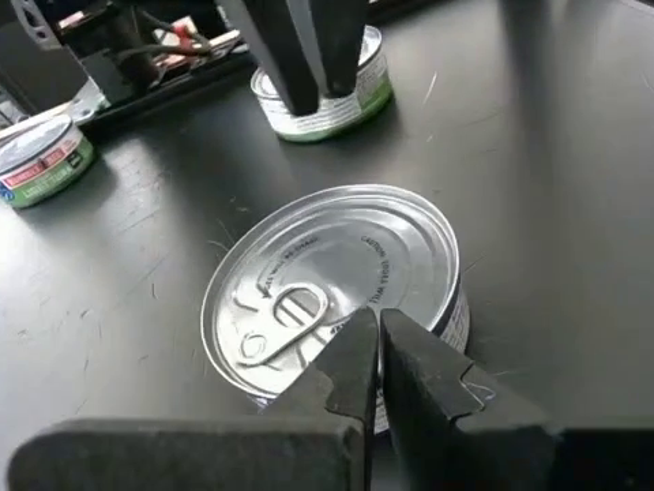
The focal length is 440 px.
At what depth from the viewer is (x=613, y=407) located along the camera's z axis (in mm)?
114

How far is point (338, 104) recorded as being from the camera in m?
0.251

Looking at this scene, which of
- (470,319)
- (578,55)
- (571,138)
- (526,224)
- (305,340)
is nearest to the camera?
(305,340)

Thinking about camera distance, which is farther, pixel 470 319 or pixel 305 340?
pixel 470 319

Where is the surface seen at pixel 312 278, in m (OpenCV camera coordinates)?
(-0.004, 0.011, 0.142)

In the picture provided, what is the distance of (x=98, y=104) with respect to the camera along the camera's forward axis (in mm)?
417

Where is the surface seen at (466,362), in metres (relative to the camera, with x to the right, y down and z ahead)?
(0.024, 0.020, 0.074)

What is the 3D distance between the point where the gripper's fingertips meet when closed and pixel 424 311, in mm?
16

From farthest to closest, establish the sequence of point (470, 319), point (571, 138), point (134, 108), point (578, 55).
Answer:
point (134, 108), point (578, 55), point (571, 138), point (470, 319)

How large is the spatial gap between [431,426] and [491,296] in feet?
0.315

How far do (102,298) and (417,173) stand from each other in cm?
17.3

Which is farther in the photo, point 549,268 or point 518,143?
point 518,143

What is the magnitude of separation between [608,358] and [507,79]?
6.87 inches

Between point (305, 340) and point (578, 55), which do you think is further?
point (578, 55)

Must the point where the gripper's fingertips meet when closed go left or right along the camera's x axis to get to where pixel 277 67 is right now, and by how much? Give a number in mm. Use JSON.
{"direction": "left", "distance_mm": 30}

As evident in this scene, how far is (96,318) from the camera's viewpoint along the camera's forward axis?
0.221 m

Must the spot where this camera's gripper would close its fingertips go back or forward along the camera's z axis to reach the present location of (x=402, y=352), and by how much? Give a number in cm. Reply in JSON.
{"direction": "back", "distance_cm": 2.9}

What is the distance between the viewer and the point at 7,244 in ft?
1.035

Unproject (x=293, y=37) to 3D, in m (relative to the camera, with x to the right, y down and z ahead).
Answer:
(-0.011, -0.072, 0.154)

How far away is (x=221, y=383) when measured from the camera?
6.52 inches

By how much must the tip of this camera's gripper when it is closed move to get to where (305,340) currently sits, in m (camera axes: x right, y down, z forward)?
(-0.019, 0.007, 0.017)

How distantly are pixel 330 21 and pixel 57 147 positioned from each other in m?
0.302

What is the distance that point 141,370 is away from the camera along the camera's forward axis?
0.185 m

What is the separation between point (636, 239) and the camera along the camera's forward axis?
14.7 cm

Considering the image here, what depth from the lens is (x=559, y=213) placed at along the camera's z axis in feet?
0.544

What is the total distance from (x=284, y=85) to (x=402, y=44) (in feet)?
0.665

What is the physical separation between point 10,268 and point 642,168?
0.354 meters
